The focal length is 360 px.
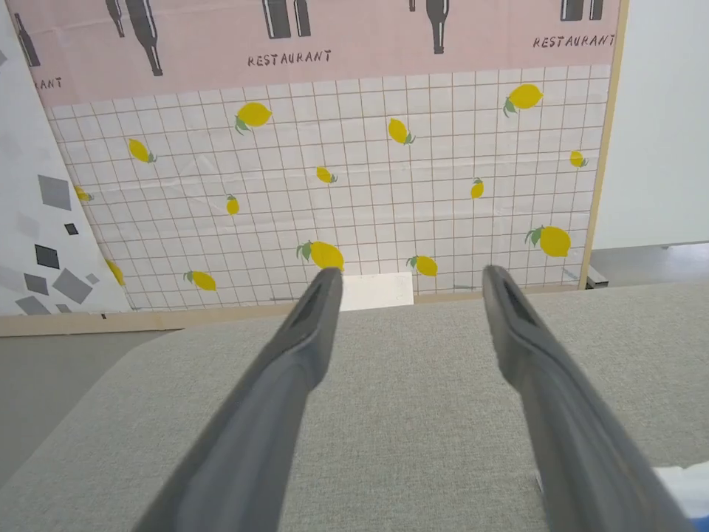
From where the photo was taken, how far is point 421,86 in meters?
0.728

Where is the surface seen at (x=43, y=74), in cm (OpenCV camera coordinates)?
(-65.0, -40.1, 78.1)

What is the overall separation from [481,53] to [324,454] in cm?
75.8

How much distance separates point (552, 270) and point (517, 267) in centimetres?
9.4

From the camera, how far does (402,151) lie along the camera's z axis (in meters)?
0.792

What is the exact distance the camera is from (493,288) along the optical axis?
0.094 m

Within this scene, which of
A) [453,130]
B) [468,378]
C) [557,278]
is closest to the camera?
[468,378]

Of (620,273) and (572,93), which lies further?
(620,273)

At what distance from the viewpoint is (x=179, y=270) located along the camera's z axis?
99.0 centimetres

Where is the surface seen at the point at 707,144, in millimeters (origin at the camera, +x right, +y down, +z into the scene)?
(971, -336, 856)

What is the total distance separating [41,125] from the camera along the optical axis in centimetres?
83.1

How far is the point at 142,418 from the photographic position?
1.118 ft

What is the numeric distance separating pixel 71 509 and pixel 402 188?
2.404ft

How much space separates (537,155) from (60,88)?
1038 millimetres

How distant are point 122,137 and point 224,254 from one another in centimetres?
33.6

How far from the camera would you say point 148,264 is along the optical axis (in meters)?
0.990

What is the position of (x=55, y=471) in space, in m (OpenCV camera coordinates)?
(-0.239, 0.164, 0.307)

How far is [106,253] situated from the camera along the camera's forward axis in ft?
3.231

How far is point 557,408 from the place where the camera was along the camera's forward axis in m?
0.063

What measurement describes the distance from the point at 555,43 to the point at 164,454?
89.3 centimetres

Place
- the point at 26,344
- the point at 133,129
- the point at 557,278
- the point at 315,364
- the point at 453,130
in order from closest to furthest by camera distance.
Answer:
1. the point at 315,364
2. the point at 453,130
3. the point at 133,129
4. the point at 557,278
5. the point at 26,344

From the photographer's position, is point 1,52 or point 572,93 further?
point 1,52

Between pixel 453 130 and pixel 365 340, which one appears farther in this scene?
pixel 453 130
